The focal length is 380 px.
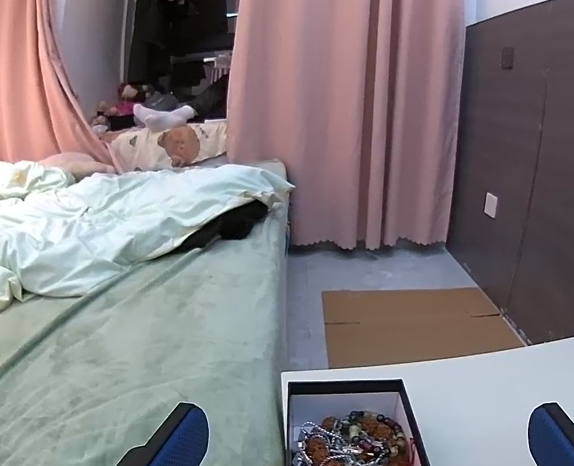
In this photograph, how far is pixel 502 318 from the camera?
124.2cm

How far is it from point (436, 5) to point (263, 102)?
90.0 cm

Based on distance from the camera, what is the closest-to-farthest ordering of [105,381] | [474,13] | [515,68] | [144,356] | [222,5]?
[105,381]
[144,356]
[515,68]
[474,13]
[222,5]

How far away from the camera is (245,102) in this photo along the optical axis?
1.66 metres

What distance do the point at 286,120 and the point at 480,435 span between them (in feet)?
5.10

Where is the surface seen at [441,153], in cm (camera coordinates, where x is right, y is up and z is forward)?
(69.8, 39.0, 165.8)

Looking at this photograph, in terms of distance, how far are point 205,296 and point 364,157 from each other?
125.1 cm

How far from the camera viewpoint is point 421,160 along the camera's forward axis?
1682mm

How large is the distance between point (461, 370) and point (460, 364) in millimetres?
12

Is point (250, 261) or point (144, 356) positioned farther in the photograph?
point (250, 261)

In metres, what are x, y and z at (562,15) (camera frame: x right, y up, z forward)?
(0.791, 0.741, 0.832)

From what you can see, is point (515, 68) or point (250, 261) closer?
point (250, 261)

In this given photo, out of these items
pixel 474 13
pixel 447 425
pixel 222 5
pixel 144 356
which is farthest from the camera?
pixel 222 5

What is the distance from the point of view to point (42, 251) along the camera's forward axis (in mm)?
655

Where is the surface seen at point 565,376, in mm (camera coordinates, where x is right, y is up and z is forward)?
(336, -168, 352)

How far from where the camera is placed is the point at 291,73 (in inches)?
62.28

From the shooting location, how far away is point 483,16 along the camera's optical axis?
1432 mm

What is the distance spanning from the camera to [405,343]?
1.16 metres

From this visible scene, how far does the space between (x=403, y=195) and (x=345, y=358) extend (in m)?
0.92

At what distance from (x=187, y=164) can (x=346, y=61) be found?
872mm

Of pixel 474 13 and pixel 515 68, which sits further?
pixel 474 13

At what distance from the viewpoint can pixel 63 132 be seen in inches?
66.33

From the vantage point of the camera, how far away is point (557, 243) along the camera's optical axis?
944 mm
